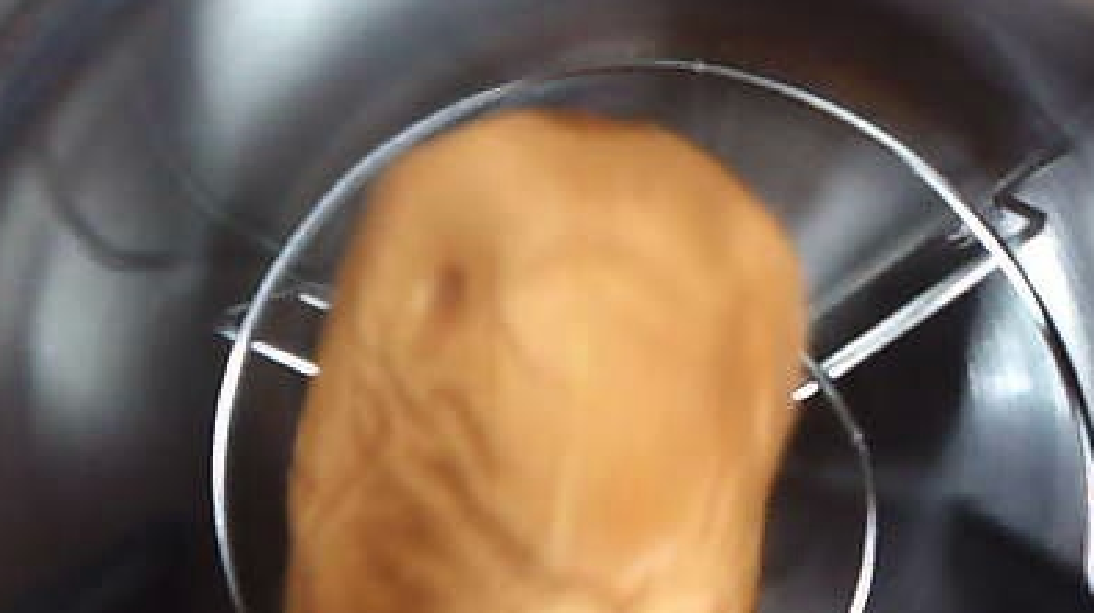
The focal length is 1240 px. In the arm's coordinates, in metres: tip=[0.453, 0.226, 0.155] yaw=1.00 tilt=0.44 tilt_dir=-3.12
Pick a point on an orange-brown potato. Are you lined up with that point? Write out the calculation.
Orange-brown potato: at (531, 503)
Spot straight below the gripper: (576, 552)
Offset right in the image ~ 0.000 m
Offset up in the image ~ 0.008 m
Image right, in the arm's axes = (cos(yaw), sin(yaw)) = (cos(1.00), sin(1.00)) = (0.540, 0.841)
Image up, in the arm's axes = (-sin(yaw), cos(yaw)) = (-0.841, 0.540)
Move = offset right * image right + offset up * image up = 0.000 * (0.540, 0.841) + 0.008 * (-0.841, 0.540) = (-0.007, 0.004) m
New position = tip + move = (0.453, 0.226) + (-0.007, 0.004) = (0.446, 0.230) m
Length of the move = sqrt((-0.007)**2 + 0.004**2) = 0.008 m
Lined up (within 0.02 m)? 0.008 < 0.02, so yes
